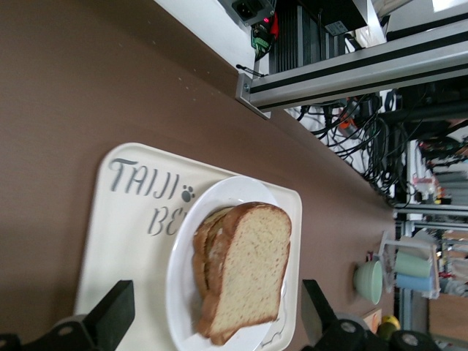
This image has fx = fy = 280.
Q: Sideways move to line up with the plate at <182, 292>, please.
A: Measured sideways from the fingers, the position of the plate at <182, 292> is 50 mm left.
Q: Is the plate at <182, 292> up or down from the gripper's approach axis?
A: In the gripper frame, pointing straight at the plate at <182, 292> requires the gripper to move down.
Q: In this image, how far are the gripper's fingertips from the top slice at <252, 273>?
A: Measured from the fingertips, the top slice at <252, 273> is 154 mm away.
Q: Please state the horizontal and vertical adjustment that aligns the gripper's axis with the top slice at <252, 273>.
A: The in-plane displacement from the gripper axis to the top slice at <252, 273> amounts to 28 mm right and 54 mm down.
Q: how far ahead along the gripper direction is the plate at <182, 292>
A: In the pointing direction, the distance still to close between the jaws and the plate at <182, 292> is 143 mm.
